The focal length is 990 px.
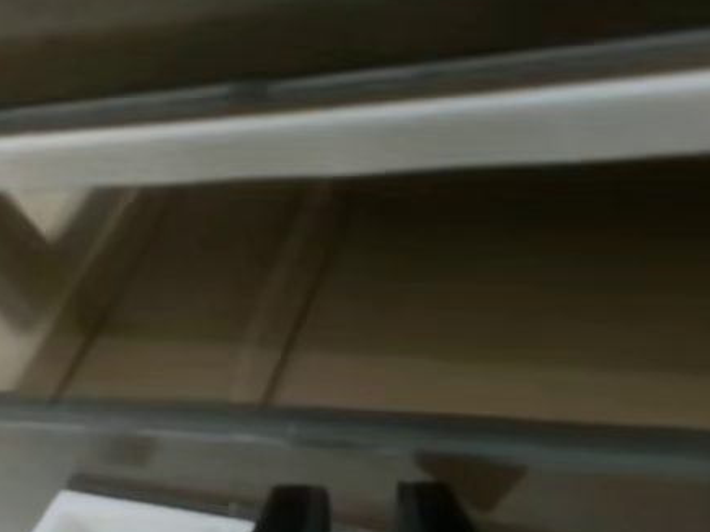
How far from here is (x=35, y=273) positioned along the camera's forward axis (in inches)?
11.21

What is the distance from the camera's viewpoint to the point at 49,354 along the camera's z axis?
275mm

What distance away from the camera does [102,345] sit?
0.269 meters

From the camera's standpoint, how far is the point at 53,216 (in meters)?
0.288

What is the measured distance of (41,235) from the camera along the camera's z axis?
287mm

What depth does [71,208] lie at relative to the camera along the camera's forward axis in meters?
0.291
